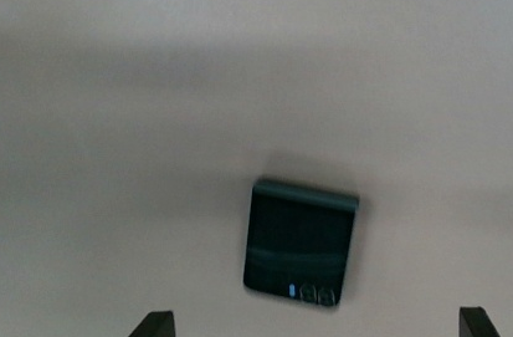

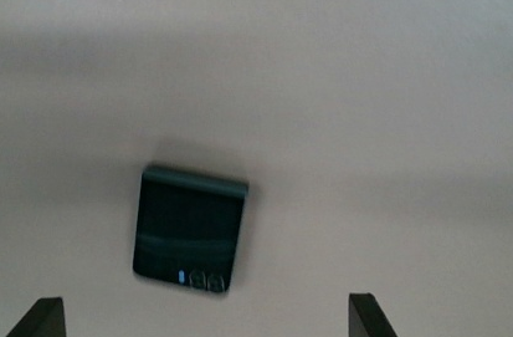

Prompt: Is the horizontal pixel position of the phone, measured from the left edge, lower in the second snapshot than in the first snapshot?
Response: yes

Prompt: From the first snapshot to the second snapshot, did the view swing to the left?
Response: no

